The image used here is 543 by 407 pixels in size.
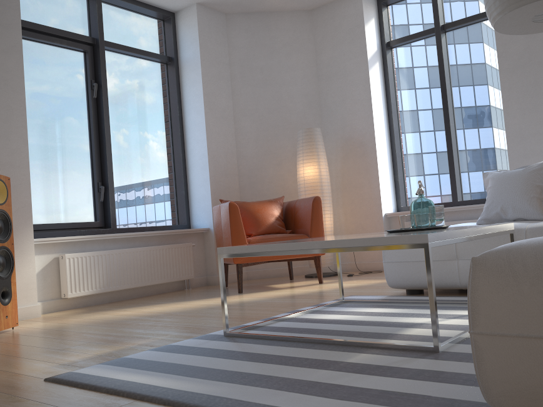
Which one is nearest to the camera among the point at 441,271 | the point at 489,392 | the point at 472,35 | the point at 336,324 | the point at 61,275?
the point at 489,392

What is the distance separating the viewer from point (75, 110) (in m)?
5.17

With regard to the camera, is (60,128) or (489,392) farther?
(60,128)

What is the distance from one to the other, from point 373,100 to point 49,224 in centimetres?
347

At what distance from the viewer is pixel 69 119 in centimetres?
511

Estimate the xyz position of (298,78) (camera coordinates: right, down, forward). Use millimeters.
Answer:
(301, -1418, 6284)

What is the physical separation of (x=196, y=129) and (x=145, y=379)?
420 centimetres

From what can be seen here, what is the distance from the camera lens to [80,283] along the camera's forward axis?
4.56m

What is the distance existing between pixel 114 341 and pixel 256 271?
328cm

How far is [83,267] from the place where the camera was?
15.1ft

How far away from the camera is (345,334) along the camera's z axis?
250cm

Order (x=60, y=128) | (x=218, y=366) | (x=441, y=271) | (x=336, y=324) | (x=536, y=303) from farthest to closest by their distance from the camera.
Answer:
(x=60, y=128) > (x=441, y=271) > (x=336, y=324) > (x=218, y=366) > (x=536, y=303)

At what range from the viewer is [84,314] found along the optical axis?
4.17m

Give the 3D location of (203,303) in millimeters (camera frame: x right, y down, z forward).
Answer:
(-519, 765, 4236)

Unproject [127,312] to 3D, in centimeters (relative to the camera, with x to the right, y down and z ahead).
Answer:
(-105, 80, 404)

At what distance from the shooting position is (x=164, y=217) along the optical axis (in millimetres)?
5874

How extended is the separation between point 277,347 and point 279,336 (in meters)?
0.15

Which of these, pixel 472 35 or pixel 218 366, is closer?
pixel 218 366

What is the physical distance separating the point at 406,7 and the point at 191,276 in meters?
3.74

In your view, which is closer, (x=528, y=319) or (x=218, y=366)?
(x=528, y=319)

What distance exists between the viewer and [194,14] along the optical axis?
5.91m

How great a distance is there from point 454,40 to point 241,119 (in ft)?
7.86

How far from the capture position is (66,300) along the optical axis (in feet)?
15.0
